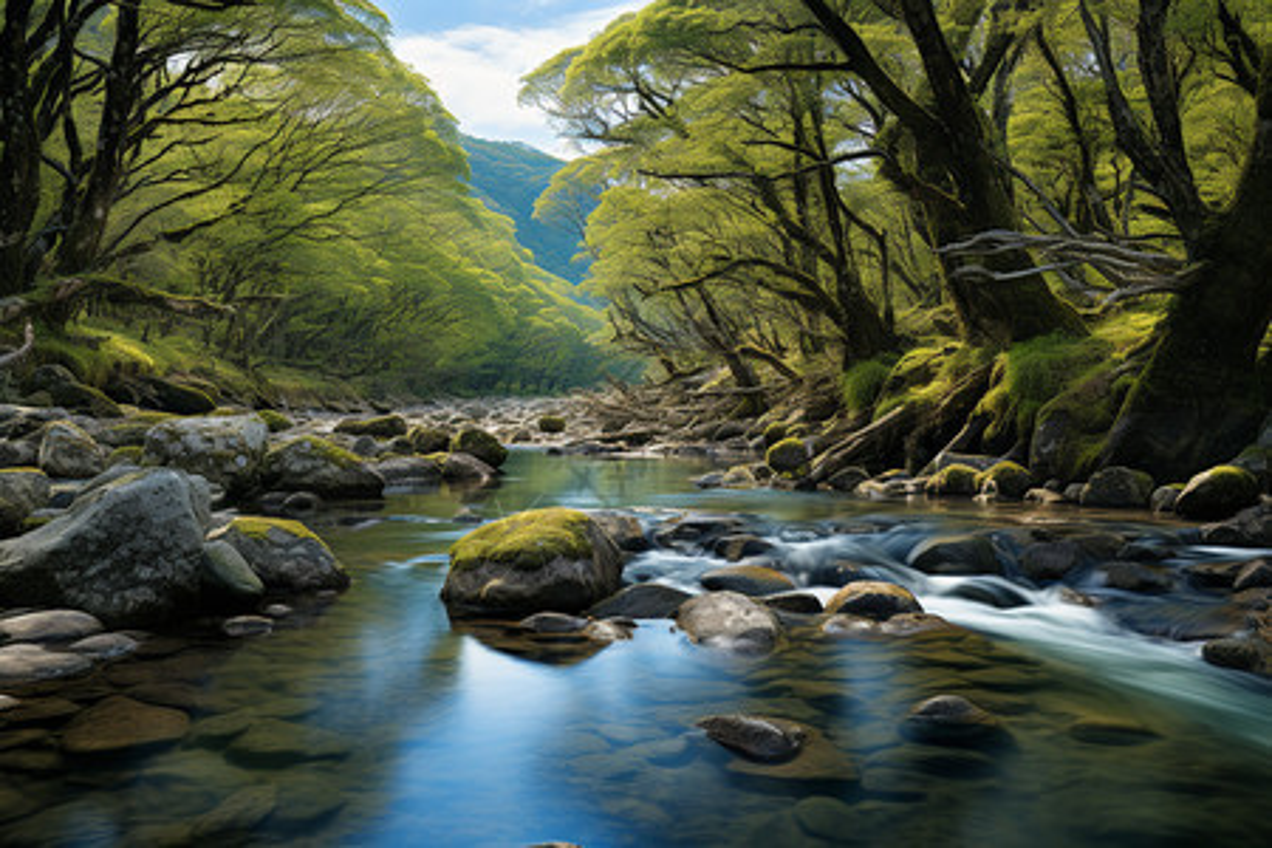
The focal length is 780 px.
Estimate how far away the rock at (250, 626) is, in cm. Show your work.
Opposite edges: (219, 629), (274, 623)
Actual size: about 28.7 cm
Apparent size = sqrt((274 - 219)^2 + (629 - 623)^2) = 55 px
Depth = focal length * actual size / apparent size = 780 * 28.7 / 55 = 407.0 cm
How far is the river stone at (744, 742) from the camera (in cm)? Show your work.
Opposite edges: (696, 723), (803, 746)
Actual size: about 38.8 cm
Apparent size = sqrt((803 - 696)^2 + (746 - 723)^2) = 109 px
Depth = focal length * actual size / apparent size = 780 * 38.8 / 109 = 277.7 cm
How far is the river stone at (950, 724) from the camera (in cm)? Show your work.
Opposite edges: (906, 722), (1006, 732)
Actual size: about 38.2 cm
Apparent size = sqrt((1006 - 906)^2 + (732 - 722)^2) = 100 px
Depth = focal length * actual size / apparent size = 780 * 38.2 / 100 = 298.0 cm
